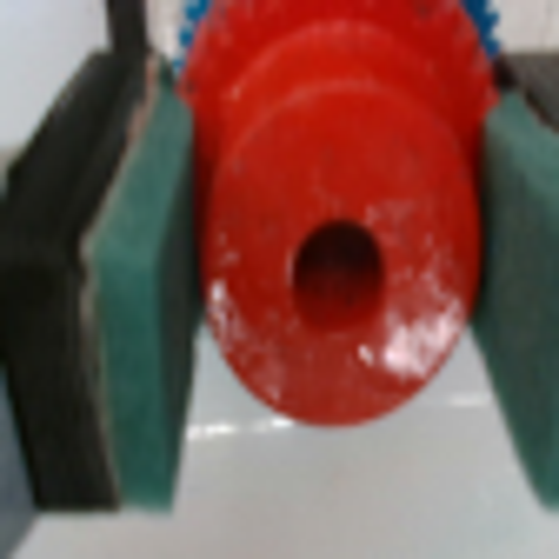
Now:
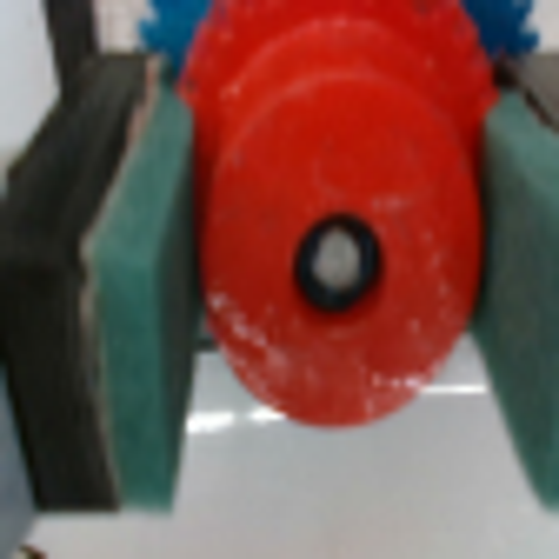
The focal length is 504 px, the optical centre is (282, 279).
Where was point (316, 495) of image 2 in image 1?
[316, 501]
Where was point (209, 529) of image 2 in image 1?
[209, 536]
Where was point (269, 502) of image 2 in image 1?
[270, 509]
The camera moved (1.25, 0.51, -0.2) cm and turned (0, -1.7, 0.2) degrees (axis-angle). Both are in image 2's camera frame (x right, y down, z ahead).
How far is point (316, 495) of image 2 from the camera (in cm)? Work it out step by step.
In image 1: (316, 501)
Lens distortion: too large to triangulate
Estimated depth ≈ 38.1 cm
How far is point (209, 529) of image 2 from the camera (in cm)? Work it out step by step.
In image 1: (209, 536)
Lens distortion: too large to triangulate
Estimated depth ≈ 39.1 cm
